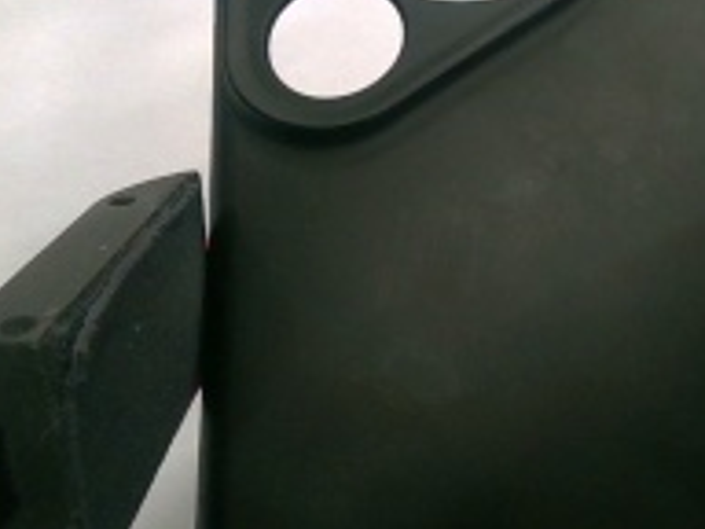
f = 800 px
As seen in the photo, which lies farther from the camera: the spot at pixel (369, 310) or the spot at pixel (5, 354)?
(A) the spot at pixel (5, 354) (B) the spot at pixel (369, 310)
B
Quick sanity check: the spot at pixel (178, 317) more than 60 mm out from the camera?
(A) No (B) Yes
B
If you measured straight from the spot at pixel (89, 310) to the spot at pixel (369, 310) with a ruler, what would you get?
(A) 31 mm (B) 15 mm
A
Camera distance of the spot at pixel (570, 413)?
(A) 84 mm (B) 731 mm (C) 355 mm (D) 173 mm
A
